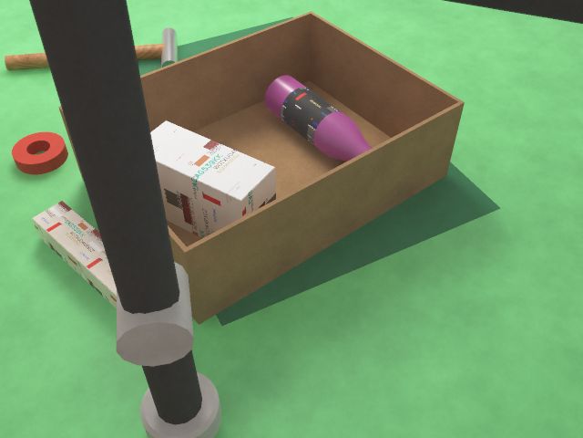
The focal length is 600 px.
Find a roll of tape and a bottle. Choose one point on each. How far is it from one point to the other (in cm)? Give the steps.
Roll of tape: pixel (43, 160), depth ≈ 82.8 cm
Bottle: pixel (315, 119), depth ≈ 83.0 cm
Difference in the image plane ≈ 37.7 cm
Depth difference = 83.0 − 82.8 = 0.2 cm
Straight-line distance = √(difference in the image plane² + depth difference²) = √(37.7² + 0.2²) = 37.7 cm
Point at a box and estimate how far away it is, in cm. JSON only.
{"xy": [208, 181], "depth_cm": 67.2}
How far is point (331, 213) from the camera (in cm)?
70.1
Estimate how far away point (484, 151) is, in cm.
87.1
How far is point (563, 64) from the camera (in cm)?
103.3
